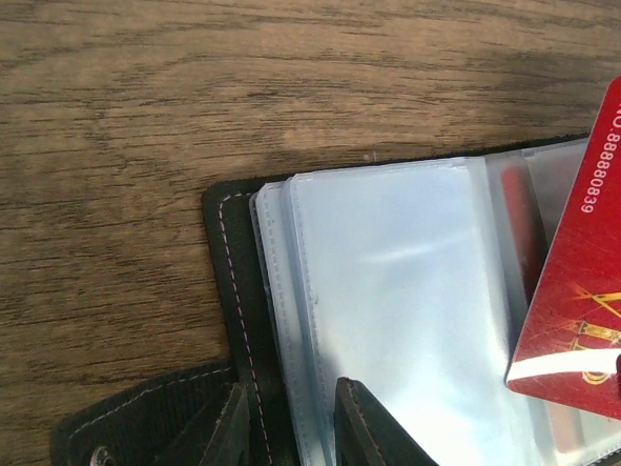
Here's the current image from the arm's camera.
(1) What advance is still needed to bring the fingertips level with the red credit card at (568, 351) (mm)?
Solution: 15 mm
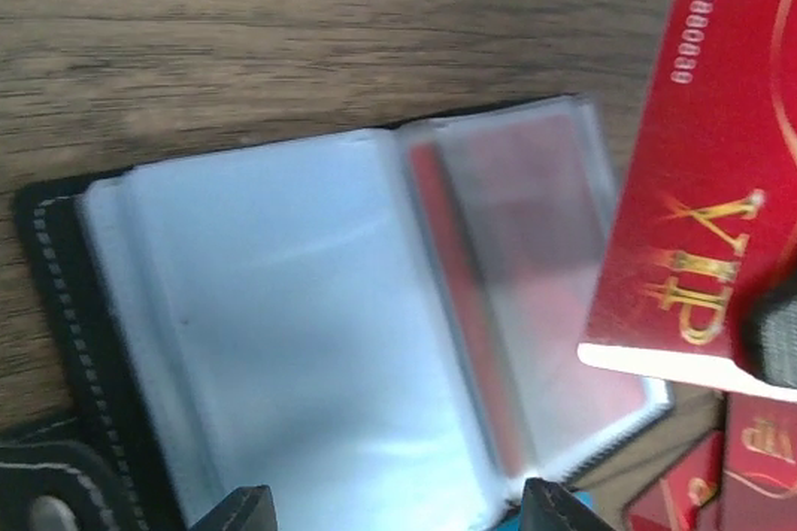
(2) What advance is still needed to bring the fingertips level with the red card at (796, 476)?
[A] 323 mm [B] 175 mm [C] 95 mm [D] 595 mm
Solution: C
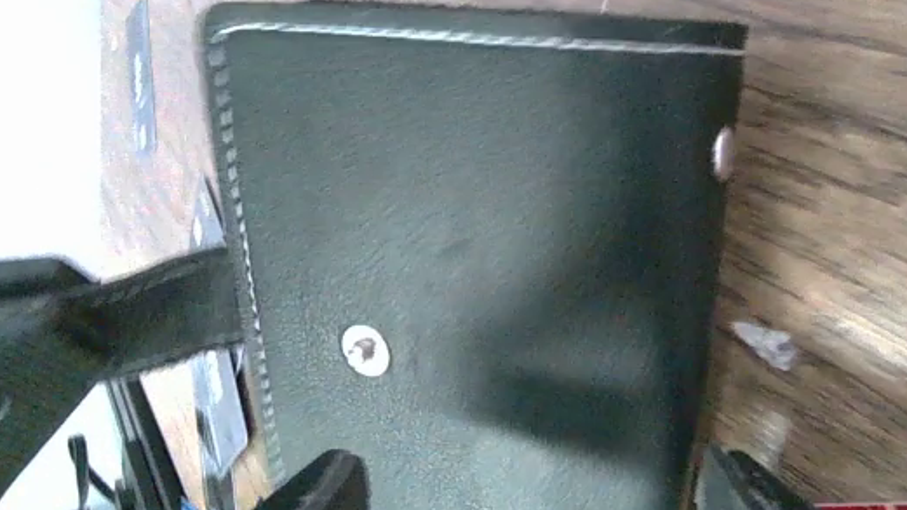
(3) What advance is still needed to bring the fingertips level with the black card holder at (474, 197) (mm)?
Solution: 15 mm
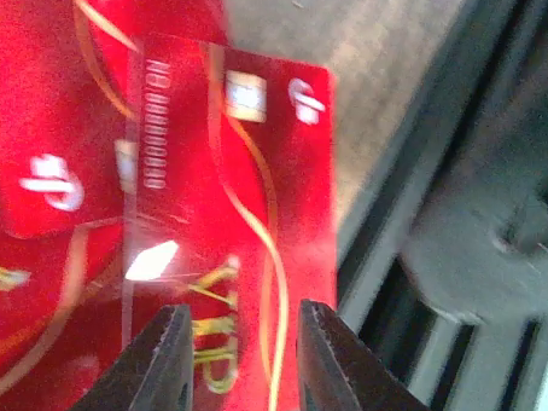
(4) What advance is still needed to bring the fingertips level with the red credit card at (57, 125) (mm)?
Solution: 13 mm
